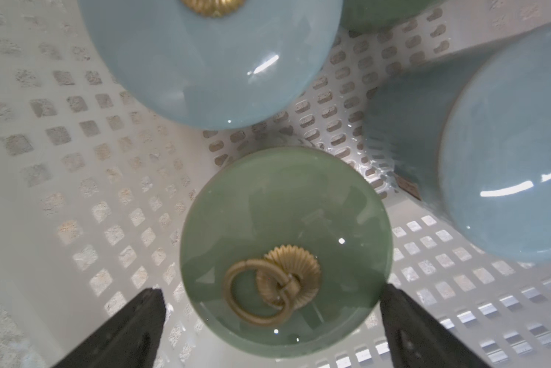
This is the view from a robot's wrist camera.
<question>To tow the pale blue tea canister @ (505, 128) closer to the centre of the photo, which side of it should the rope be tied to, right or left?</question>
<answer>left</answer>
<question>For someone behind the camera facing the same way, is the pale blue tea canister on their right-hand side?</question>
<answer>yes</answer>
